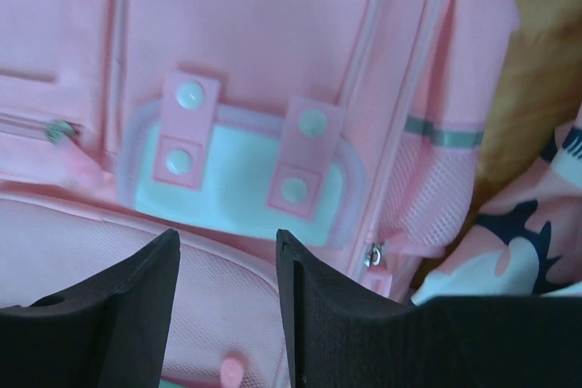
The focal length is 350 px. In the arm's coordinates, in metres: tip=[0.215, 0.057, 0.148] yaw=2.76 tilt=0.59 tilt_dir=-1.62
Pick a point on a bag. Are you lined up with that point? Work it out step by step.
Bag: at (225, 120)
Going straight down, the gripper lands at: (241, 213)
Offset right in the picture ≈ -0.008 m
Offset up in the picture ≈ 0.046 m
Picture right, in the arm's axes = (cos(yaw), sin(yaw)) = (cos(2.76), sin(2.76)) = (-0.928, 0.372)
Picture up, in the arm's axes = (-sin(yaw), cos(yaw)) = (-0.372, -0.928)
Move = offset right × picture right + offset up × picture up = -0.008 × (-0.928, 0.372) + 0.046 × (-0.372, -0.928) = (-0.010, -0.046) m
Target = tip + move = (0.215, 0.057) + (-0.010, -0.046) = (0.205, 0.011) m
Distance to move = √((-0.010)² + (-0.046)²) = 0.047 m
Lined up (within 0.02 m)? 0.047 ≥ 0.02, so no
